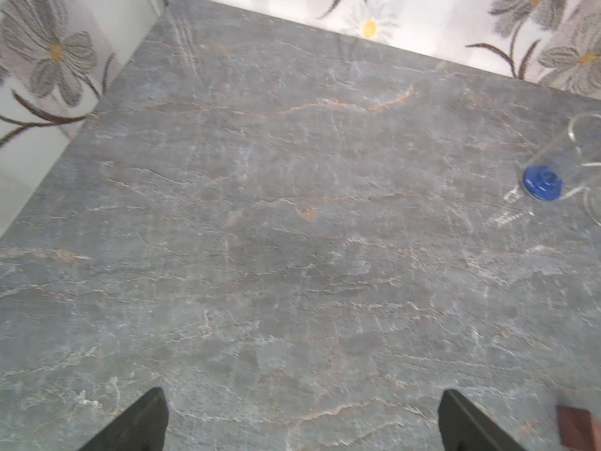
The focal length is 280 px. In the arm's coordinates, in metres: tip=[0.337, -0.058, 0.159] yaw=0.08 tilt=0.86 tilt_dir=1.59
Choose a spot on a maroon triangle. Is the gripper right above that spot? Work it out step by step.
Maroon triangle: at (587, 438)
Where the gripper would land: (286, 385)
Error right in the picture ≈ 0.228 m
Error up in the picture ≈ -0.036 m
Picture right, in the arm's axes = (cos(yaw), sin(yaw)) = (cos(0.08), sin(0.08)) = (0.997, 0.080)
Picture up, in the arm's axes = (-sin(yaw), cos(yaw)) = (-0.080, 0.997)
Move = error right × picture right + error up × picture up = 0.228 × (0.997, 0.080) + (-0.036) × (-0.080, 0.997) = (0.230, -0.018) m
Goal = tip + move = (0.337, -0.058) + (0.230, -0.018) = (0.567, -0.076) m
Distance to move = √(0.230² + (-0.018)²) = 0.231 m
Lined up (within 0.02 m)? 0.231 ≥ 0.02, so no
